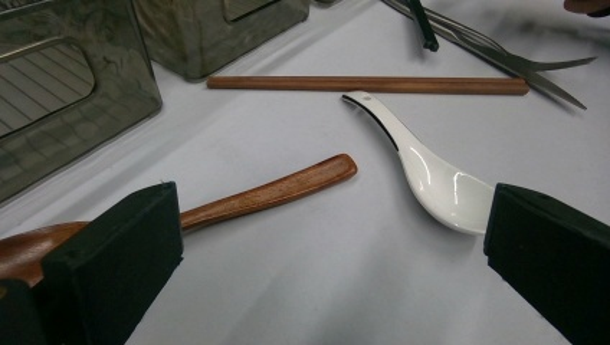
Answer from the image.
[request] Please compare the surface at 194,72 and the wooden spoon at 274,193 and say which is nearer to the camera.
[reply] the wooden spoon at 274,193
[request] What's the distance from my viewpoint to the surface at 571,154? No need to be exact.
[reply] around 207 millimeters
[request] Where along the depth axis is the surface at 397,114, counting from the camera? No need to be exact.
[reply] around 218 millimeters
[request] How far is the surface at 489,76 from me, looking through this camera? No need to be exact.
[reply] around 262 millimeters
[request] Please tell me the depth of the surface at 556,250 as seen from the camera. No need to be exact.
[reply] around 65 millimeters
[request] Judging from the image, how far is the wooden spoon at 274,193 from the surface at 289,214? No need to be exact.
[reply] around 14 millimeters
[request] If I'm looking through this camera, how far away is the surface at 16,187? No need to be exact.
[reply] around 149 millimeters
